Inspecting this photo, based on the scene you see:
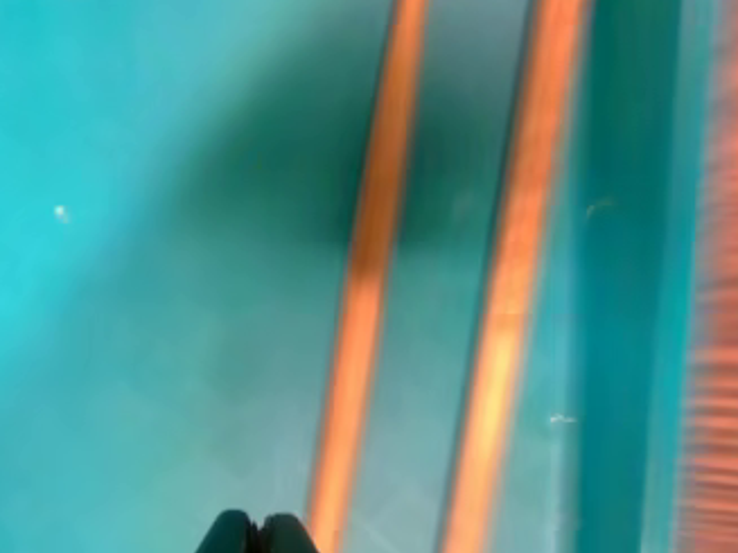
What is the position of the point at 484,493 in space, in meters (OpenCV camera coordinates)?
(0.022, 0.043, 0.151)

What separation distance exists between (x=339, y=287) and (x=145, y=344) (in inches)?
1.68

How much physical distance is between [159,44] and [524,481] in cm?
11.1

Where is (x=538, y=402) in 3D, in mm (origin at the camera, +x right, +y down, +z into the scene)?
(32, 24, 146)

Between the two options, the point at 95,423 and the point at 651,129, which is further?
the point at 95,423

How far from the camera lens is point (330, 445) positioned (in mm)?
151

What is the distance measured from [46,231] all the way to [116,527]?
6.9 cm

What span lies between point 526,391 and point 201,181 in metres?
0.074

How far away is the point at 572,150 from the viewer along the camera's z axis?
13.4 centimetres

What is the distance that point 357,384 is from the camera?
0.484ft

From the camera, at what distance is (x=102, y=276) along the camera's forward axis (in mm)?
145

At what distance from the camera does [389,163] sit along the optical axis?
0.449 ft

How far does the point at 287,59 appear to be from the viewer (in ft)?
0.438

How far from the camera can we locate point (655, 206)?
12.5 centimetres

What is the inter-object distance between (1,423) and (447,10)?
0.417 ft

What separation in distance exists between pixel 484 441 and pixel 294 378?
39 mm

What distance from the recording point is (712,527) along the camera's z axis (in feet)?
0.505

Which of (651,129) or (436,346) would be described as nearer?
(651,129)

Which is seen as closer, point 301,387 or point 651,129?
point 651,129

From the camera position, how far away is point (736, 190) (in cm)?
13.9

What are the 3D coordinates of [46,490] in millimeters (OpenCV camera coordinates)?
(-74, 49, 158)
